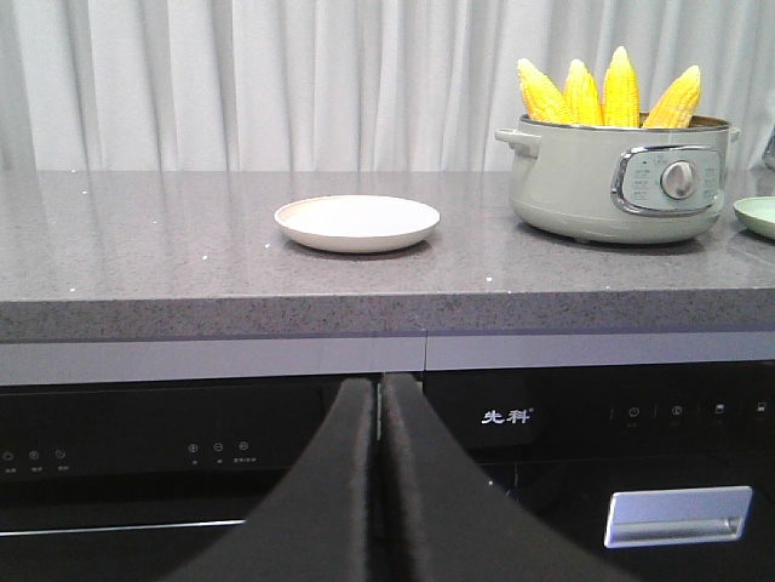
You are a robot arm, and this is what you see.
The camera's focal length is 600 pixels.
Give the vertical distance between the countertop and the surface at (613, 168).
3.8 in

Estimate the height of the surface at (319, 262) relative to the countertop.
0.0 in

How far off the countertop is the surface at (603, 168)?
3.7 in

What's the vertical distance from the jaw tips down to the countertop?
5.6 in

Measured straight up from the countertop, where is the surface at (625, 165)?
3.9 in

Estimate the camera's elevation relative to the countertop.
8.3 in

